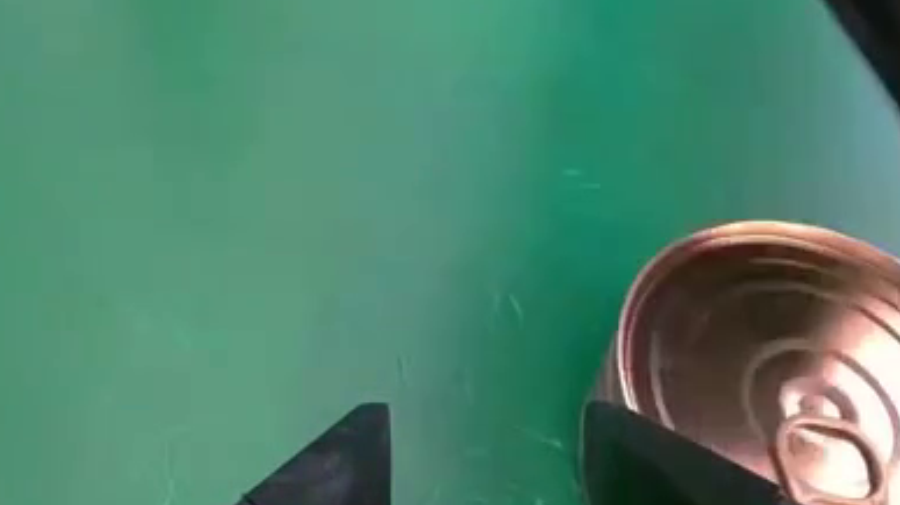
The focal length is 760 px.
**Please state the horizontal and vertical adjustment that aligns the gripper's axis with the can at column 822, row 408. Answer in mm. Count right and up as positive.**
73, -21

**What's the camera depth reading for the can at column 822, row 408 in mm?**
159

